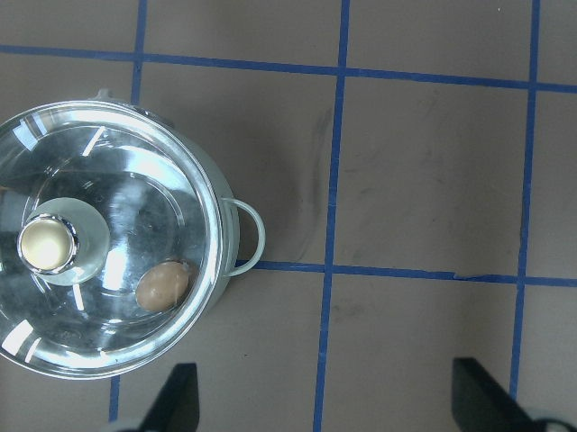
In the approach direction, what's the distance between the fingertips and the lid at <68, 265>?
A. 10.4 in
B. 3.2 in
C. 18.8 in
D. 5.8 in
D
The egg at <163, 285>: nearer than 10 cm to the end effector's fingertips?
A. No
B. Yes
A
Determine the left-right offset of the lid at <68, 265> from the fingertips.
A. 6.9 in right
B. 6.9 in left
B
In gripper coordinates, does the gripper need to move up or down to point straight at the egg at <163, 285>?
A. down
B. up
A
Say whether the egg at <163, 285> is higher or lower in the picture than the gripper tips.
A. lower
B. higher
B
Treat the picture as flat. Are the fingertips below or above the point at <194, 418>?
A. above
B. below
A
